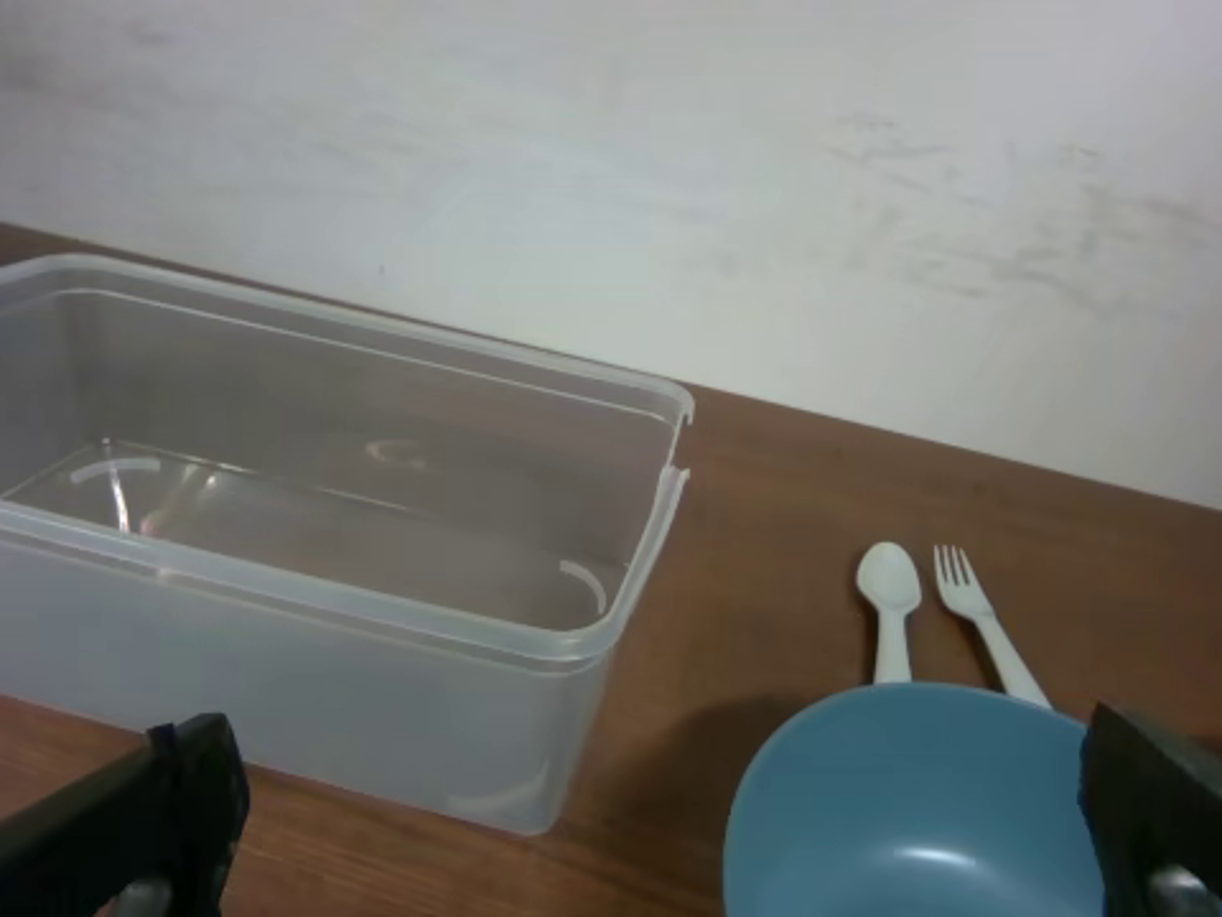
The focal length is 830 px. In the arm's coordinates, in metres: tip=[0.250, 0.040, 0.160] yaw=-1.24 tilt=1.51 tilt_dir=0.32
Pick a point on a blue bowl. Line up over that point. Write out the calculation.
Blue bowl: at (917, 803)
Where the gripper would land: below the picture
Error right in the picture ~ 0.118 m
Error up in the picture ~ 0.125 m
Picture right, in the arm's axes = (cos(yaw), sin(yaw)) = (cos(-1.24), sin(-1.24)) = (0.325, -0.946)
Picture up, in the arm's axes = (-sin(yaw), cos(yaw)) = (0.946, 0.325)
Move = error right * picture right + error up * picture up = 0.118 * (0.325, -0.946) + 0.125 * (0.946, 0.325) = (0.157, -0.071) m
New position = tip + move = (0.250, 0.040) + (0.157, -0.071) = (0.407, -0.031) m
Distance to move = sqrt(0.157**2 + (-0.071)**2) = 0.172 m
Already lined up (within 0.02 m)? 0.172 >= 0.02, so no
